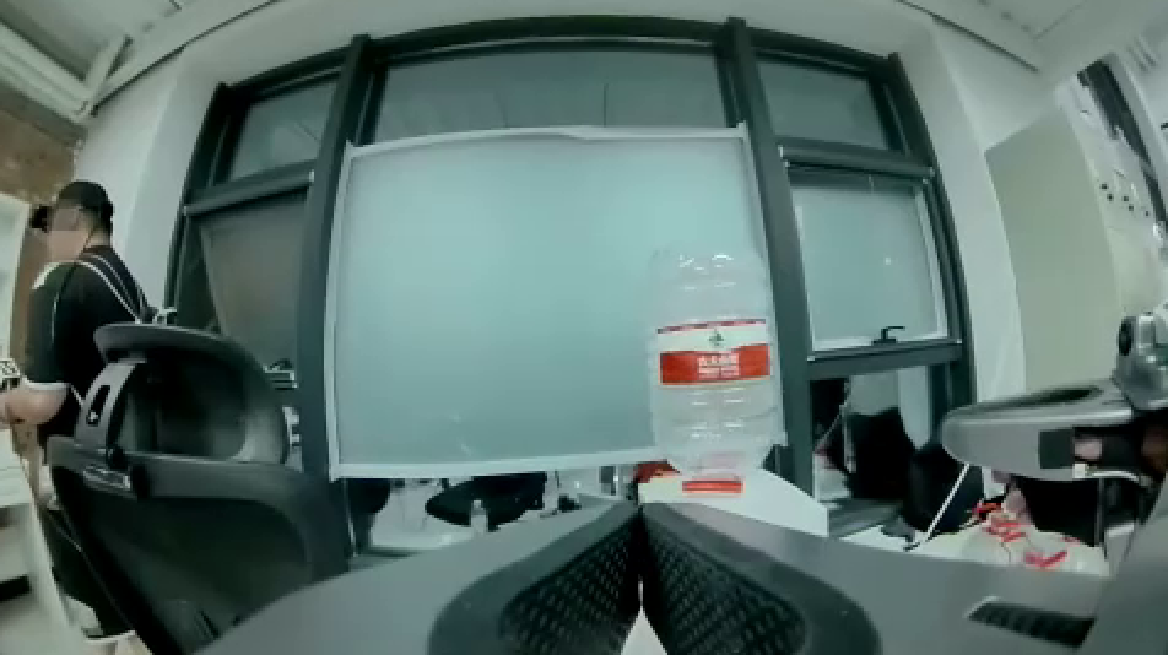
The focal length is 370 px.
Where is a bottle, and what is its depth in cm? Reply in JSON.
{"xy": [712, 349], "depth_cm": 57.8}
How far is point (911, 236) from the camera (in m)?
1.342
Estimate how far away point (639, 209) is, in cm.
125.1
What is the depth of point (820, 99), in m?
1.447
